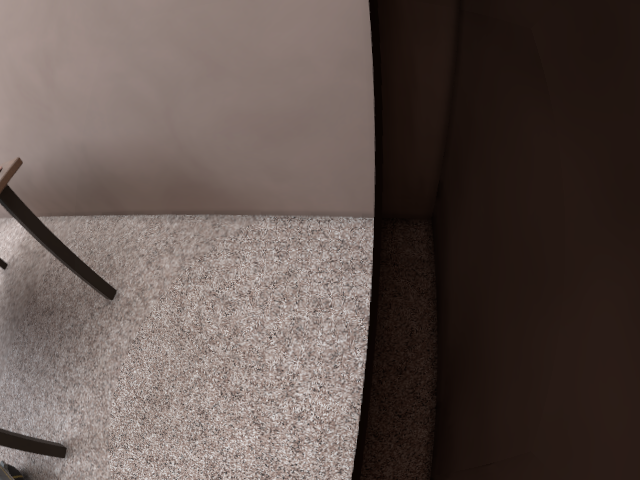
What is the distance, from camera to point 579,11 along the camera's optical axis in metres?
0.16

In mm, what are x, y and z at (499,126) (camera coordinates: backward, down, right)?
(-435, -188, 297)

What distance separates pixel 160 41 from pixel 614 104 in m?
1.02

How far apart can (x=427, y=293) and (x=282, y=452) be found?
696 mm

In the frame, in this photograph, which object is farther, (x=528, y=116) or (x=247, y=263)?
(x=247, y=263)

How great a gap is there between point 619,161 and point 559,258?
134 millimetres

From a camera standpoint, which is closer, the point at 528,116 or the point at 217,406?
the point at 528,116

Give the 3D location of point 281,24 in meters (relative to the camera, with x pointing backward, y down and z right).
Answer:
(-0.663, -0.550, -0.098)

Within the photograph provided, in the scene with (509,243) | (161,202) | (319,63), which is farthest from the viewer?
(161,202)

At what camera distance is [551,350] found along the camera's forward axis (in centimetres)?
25.9

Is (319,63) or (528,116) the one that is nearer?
(528,116)

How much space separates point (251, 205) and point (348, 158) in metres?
0.49

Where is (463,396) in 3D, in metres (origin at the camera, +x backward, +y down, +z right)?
(-0.552, 0.329, 0.301)

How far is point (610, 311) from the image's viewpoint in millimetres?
171

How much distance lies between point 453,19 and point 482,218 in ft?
1.62

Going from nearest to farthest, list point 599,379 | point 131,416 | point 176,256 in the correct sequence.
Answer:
1. point 599,379
2. point 131,416
3. point 176,256

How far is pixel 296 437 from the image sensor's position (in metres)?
0.80

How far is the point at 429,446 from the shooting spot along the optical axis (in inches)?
28.43

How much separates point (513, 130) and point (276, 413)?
93.1 cm

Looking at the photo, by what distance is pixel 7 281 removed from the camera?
4.502ft

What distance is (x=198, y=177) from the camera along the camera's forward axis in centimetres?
118.4

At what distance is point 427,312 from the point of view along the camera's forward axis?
97.3cm

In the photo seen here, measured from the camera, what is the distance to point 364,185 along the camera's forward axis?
110.2 cm
